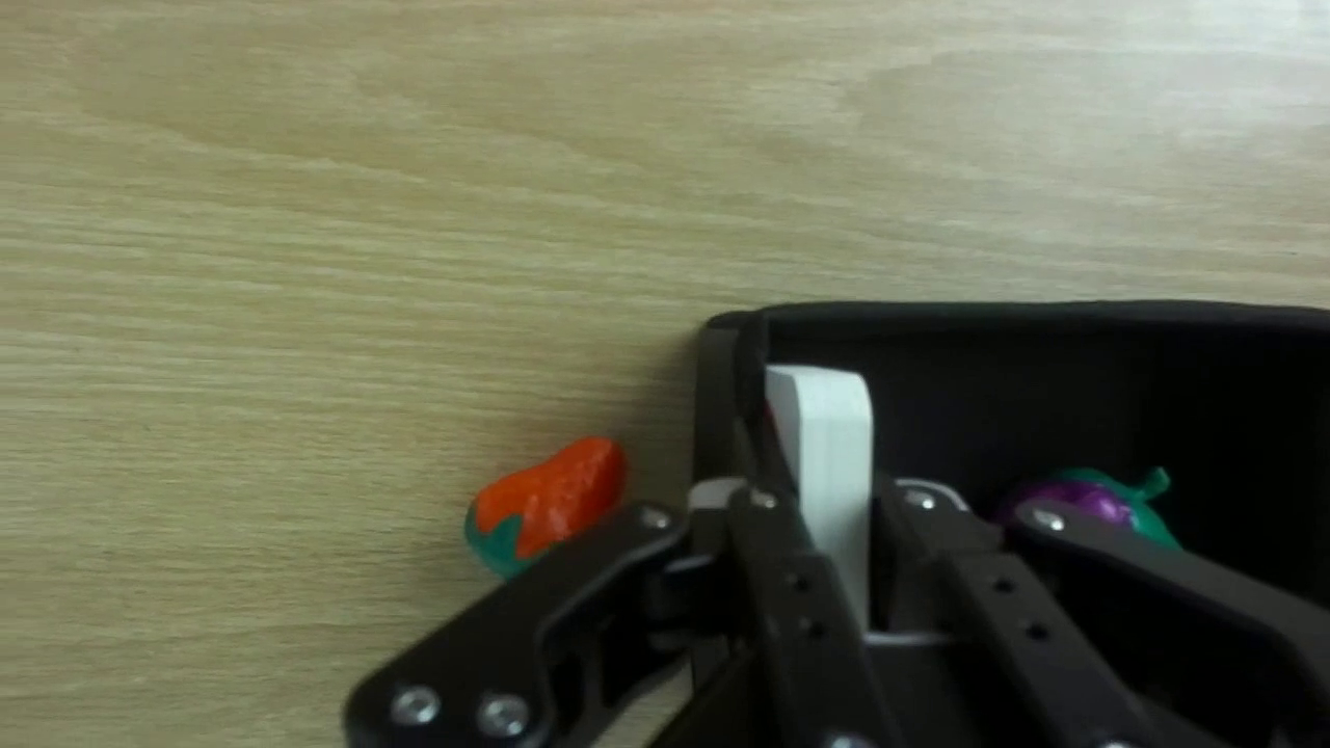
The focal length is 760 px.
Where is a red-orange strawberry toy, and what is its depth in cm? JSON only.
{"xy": [561, 492], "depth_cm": 20.8}
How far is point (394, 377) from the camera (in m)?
0.23
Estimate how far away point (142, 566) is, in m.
0.23
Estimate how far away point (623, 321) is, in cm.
23.5
